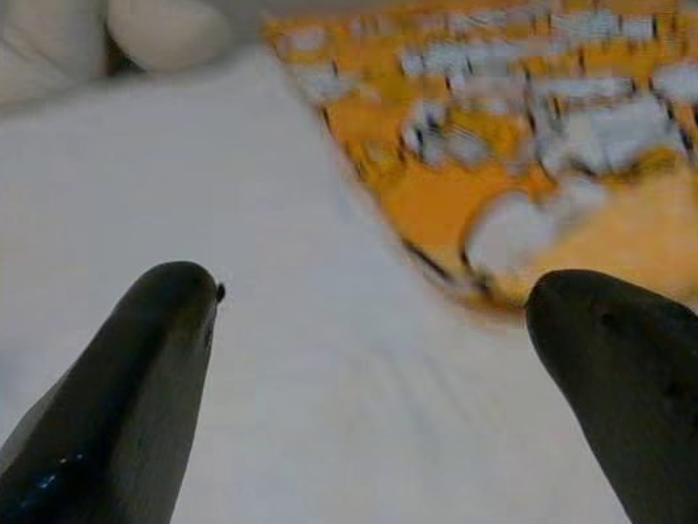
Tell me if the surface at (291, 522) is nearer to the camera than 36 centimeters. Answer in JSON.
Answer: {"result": true}
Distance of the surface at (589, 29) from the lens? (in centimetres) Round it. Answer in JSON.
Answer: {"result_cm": 83}
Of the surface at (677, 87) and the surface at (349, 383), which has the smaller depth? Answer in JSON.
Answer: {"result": "surface at (349, 383)"}
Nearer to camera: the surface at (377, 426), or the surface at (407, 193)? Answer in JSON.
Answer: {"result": "surface at (377, 426)"}
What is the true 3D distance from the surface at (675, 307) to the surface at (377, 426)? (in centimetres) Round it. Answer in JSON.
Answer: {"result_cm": 22}
